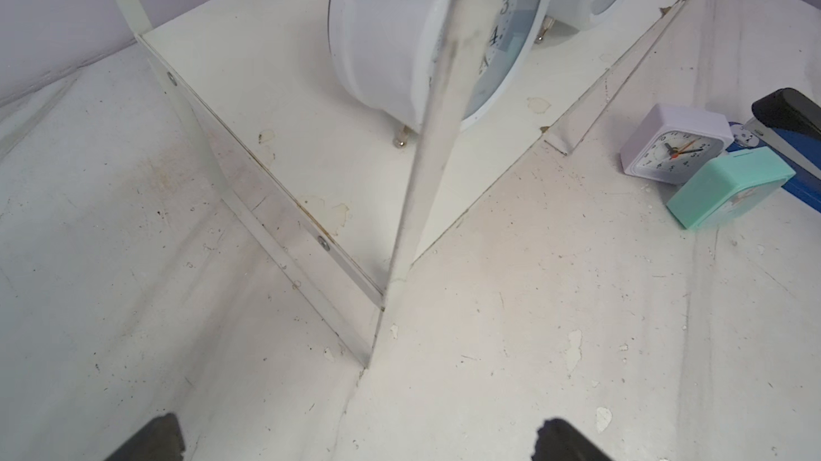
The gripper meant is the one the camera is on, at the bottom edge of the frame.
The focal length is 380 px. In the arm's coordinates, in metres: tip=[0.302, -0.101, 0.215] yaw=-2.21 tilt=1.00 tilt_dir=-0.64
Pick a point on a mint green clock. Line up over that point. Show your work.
Mint green clock: at (738, 179)
Spot straight below the gripper: (365, 454)
Gap right in the picture ~ 0.301 m
Gap up in the picture ~ 0.177 m
Picture right, in the arm's axes = (cos(yaw), sin(yaw)) = (cos(-2.21), sin(-2.21)) = (-0.597, -0.803)
Picture up, in the arm's axes = (-sin(yaw), cos(yaw)) = (0.803, -0.597)
Move = gap right * picture right + gap up * picture up = 0.301 * (-0.597, -0.803) + 0.177 * (0.803, -0.597) = (-0.038, -0.347) m
New position = tip + move = (0.302, -0.101) + (-0.038, -0.347) = (0.264, -0.448) m
Length of the move = sqrt((-0.038)**2 + (-0.347)**2) = 0.349 m
Already lined up (within 0.02 m)? 0.349 >= 0.02, so no
